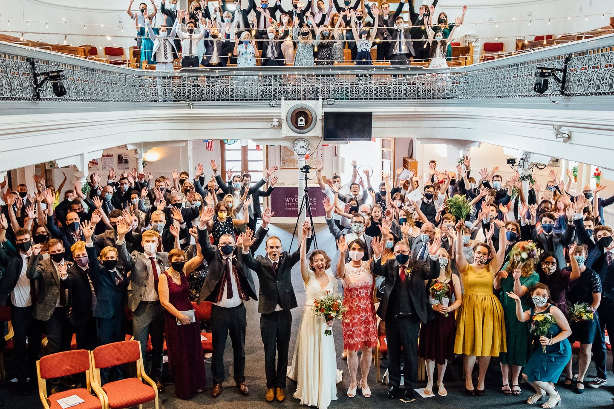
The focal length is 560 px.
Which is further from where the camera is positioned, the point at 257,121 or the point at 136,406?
the point at 257,121

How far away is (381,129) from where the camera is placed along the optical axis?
13995 millimetres

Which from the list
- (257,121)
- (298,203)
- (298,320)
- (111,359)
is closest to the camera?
(111,359)

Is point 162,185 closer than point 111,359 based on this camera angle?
No

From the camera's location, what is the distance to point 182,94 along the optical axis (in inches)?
534

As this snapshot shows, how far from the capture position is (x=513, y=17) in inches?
725

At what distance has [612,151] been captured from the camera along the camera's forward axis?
691cm

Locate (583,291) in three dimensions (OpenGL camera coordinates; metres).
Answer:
(3.24, -1.02, -6.69)

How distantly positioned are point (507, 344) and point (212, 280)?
3.57 meters

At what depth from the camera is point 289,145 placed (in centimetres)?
1438

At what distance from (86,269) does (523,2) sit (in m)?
16.7

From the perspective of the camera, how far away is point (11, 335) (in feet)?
24.7

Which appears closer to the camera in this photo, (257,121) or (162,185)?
(162,185)

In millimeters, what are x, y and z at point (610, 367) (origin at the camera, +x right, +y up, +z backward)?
(4070, -2190, -7667)

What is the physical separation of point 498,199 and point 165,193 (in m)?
6.36

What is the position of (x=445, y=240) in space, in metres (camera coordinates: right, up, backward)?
(1.85, -0.48, -7.59)

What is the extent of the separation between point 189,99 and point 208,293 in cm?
820

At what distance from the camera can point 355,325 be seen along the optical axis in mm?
6506

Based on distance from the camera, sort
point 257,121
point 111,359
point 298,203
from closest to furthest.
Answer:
1. point 111,359
2. point 257,121
3. point 298,203

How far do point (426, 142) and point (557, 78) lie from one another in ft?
21.8

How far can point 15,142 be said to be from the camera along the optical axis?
728 cm

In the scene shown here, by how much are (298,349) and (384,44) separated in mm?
9888

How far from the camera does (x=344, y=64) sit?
1400 centimetres
